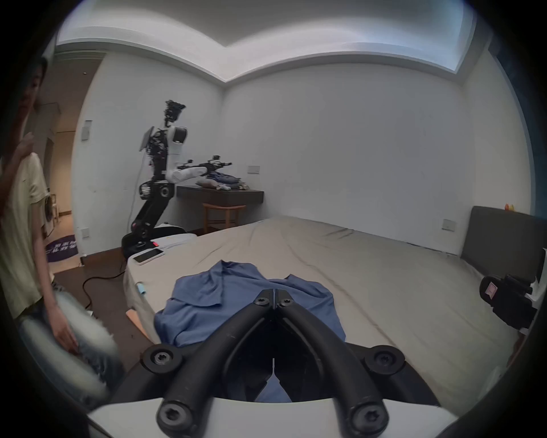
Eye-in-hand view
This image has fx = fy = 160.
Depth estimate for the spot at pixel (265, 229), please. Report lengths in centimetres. 116.0 centimetres
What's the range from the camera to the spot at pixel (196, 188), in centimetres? 157.1 centimetres
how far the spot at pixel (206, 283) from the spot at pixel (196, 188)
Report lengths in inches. 53.5 inches
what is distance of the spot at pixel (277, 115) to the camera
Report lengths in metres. 1.601 metres
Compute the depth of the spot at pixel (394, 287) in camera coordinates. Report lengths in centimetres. 51.5 centimetres
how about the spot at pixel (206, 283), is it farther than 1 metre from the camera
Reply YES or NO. NO
